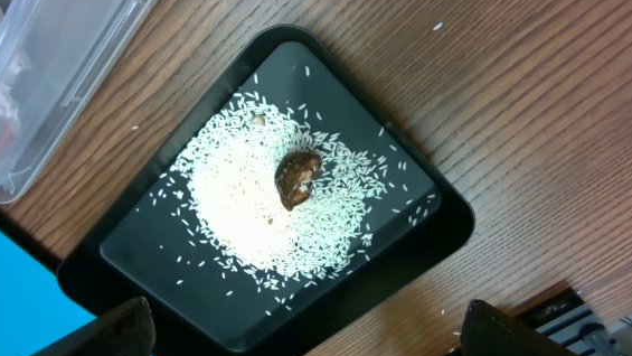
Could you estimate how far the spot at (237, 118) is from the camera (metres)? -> 0.257 m
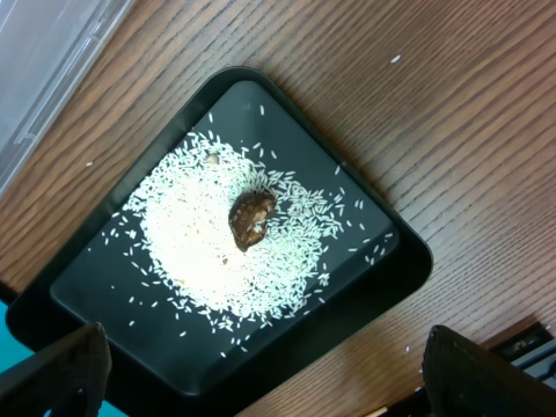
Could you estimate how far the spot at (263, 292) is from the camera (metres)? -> 0.303 m
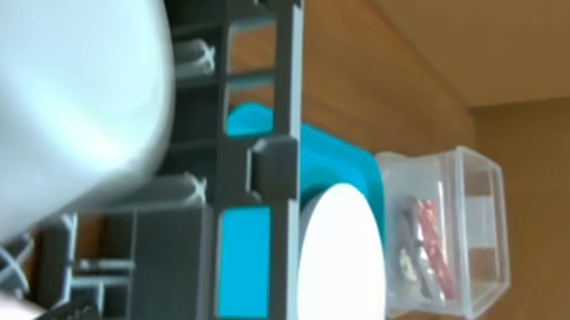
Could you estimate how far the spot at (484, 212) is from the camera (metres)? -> 0.823 m
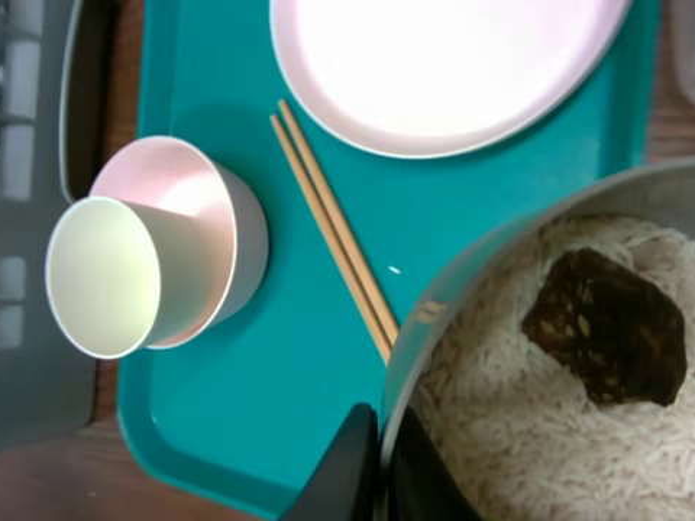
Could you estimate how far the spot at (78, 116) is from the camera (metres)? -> 0.345 m
